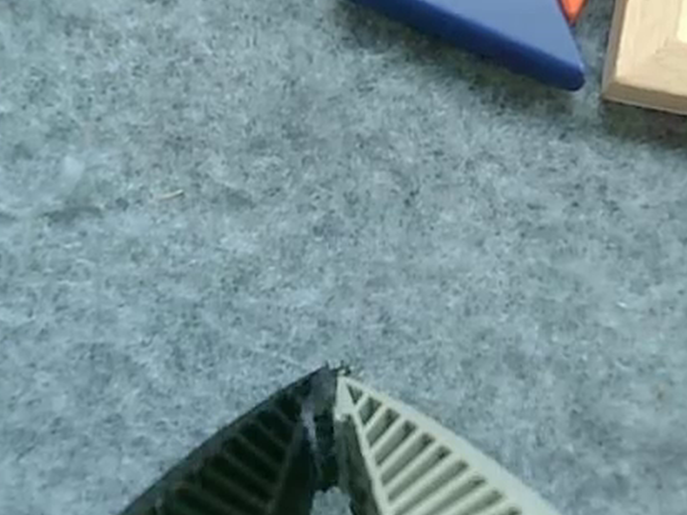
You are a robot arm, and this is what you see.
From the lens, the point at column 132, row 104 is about 14 centimeters away.
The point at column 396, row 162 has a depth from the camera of 14 centimeters.
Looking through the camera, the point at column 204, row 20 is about 14 centimeters away.
